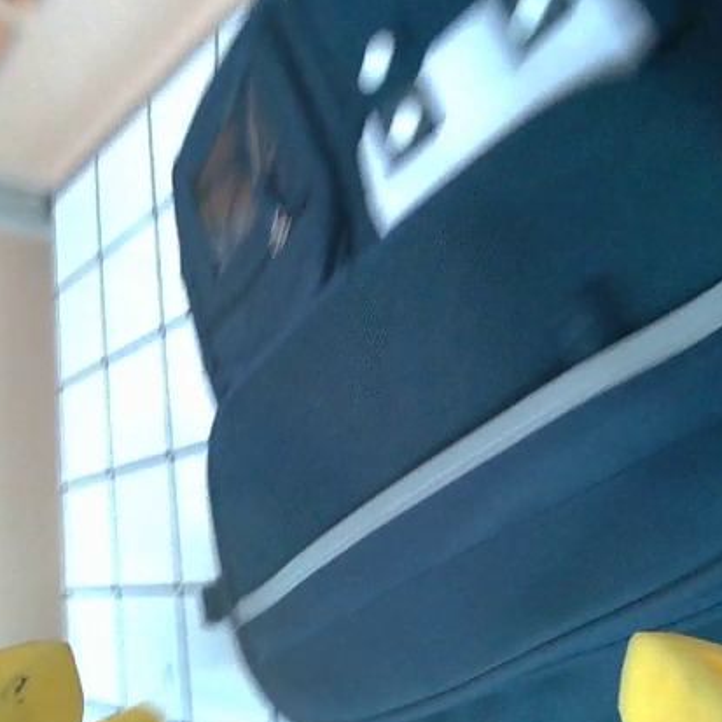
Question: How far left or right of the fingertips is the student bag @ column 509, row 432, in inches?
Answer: right: 2.0 inches

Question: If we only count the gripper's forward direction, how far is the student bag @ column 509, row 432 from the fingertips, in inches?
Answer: 4.5 inches

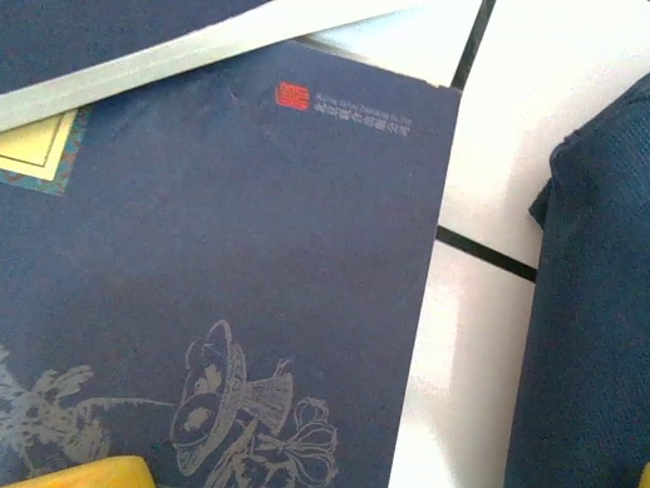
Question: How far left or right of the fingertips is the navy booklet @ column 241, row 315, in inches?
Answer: left: 1.3 inches

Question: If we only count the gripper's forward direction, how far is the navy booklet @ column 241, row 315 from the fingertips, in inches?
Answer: 1.1 inches

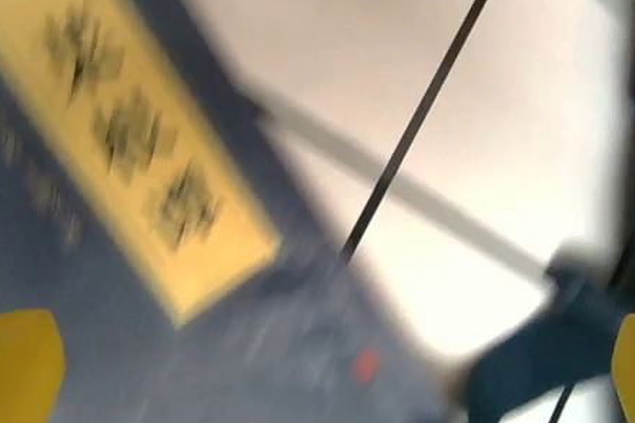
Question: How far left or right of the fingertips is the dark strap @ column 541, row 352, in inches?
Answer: right: 2.7 inches

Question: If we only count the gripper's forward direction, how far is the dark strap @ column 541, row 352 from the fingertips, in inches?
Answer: 2.7 inches

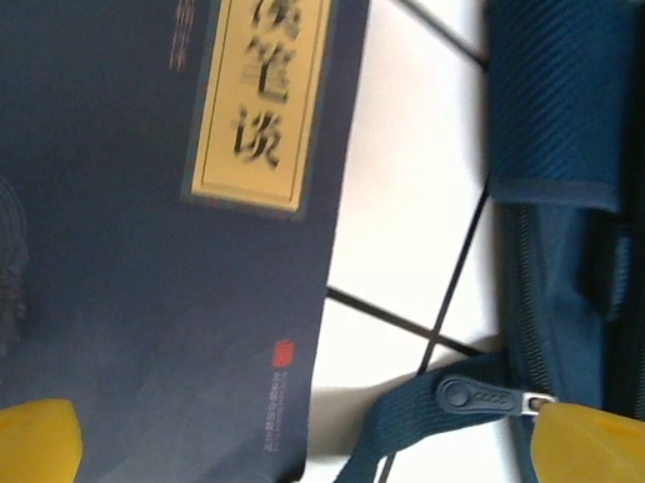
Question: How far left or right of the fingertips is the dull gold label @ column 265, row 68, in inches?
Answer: left: 0.4 inches

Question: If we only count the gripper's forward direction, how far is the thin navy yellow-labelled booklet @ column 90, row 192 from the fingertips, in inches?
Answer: 1.6 inches

